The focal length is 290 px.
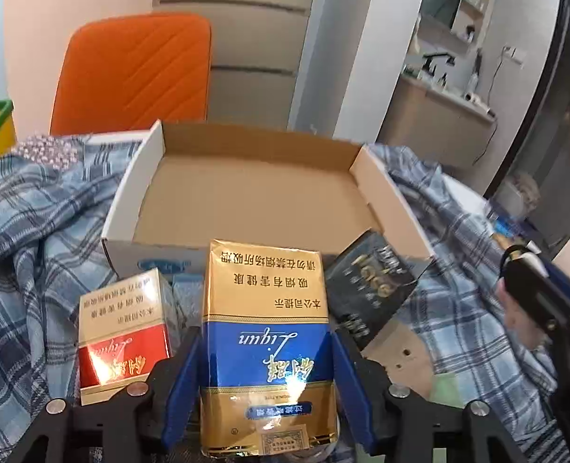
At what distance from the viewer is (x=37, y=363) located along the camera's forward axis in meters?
0.101

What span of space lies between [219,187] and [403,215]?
0.174 m

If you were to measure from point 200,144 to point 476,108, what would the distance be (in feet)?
5.449

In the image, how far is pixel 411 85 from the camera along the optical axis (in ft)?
3.695

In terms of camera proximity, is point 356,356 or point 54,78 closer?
point 356,356

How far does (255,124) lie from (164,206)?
34.40 inches

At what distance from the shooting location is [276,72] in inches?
35.65

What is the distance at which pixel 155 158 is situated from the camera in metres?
0.267

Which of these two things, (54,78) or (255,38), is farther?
(54,78)

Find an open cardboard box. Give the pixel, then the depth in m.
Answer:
(252, 185), 0.285 m

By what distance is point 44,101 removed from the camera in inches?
39.87

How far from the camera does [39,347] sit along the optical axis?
108mm

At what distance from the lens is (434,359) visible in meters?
0.182

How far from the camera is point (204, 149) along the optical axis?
0.998ft

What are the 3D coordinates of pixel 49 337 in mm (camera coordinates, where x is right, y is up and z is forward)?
(-146, -63, 126)

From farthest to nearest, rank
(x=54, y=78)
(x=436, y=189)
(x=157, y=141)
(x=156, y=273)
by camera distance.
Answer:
(x=54, y=78), (x=436, y=189), (x=157, y=141), (x=156, y=273)

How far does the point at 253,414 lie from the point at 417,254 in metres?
0.186

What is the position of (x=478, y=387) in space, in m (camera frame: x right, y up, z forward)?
(0.156, -0.117, 0.165)

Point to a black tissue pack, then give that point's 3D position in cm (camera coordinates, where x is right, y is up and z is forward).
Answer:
(370,284), at (4.7, -2.8, 15.4)
